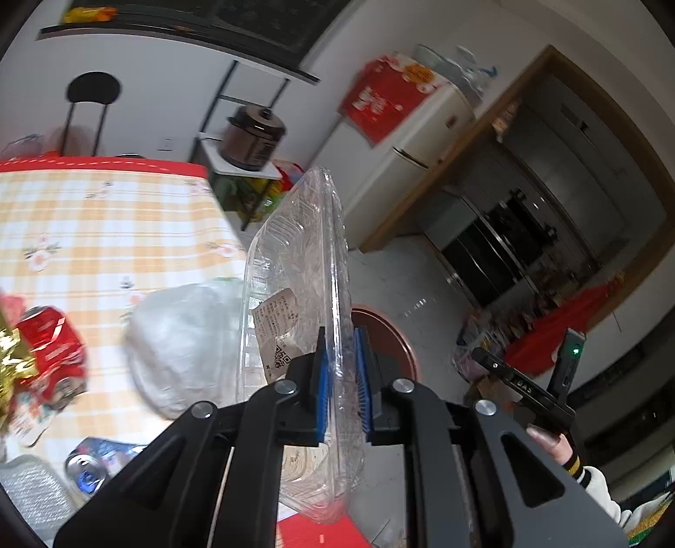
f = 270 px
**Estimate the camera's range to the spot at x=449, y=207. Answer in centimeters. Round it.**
About 295 centimeters.

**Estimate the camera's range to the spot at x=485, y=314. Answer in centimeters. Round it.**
About 245 centimeters.

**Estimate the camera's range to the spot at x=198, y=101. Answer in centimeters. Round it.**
About 100 centimeters.

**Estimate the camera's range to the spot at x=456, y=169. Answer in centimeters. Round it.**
About 177 centimeters.

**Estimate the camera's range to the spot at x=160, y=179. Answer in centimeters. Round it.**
About 41 centimeters.

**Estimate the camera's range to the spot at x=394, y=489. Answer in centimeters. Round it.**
About 99 centimeters.

